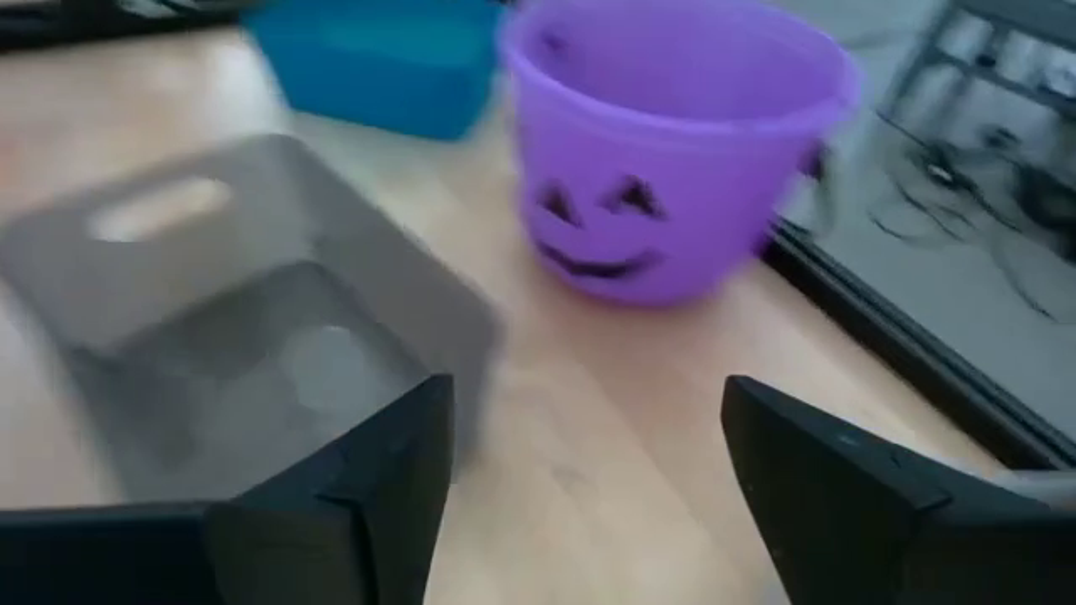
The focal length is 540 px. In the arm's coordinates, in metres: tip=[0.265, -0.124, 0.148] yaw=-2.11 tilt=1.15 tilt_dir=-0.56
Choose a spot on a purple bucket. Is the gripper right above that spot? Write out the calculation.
Purple bucket: pixel (675, 143)
Where the gripper would land: below the image
Offset right in the image: about 0.043 m
Offset up in the image: about 0.136 m
Image right, in the arm's axes = (cos(yaw), sin(yaw)) = (cos(-2.11), sin(-2.11)) = (-0.513, -0.858)
Image up, in the arm's axes = (-sin(yaw), cos(yaw)) = (0.858, -0.513)
Move = offset right * image right + offset up * image up = 0.043 * (-0.513, -0.858) + 0.136 * (0.858, -0.513) = (0.095, -0.107) m
New position = tip + move = (0.265, -0.124) + (0.095, -0.107) = (0.360, -0.231) m
Distance to move = sqrt(0.095^2 + (-0.107)^2) = 0.143 m
Lined up (within 0.02 m)? 0.143 >= 0.02, so no
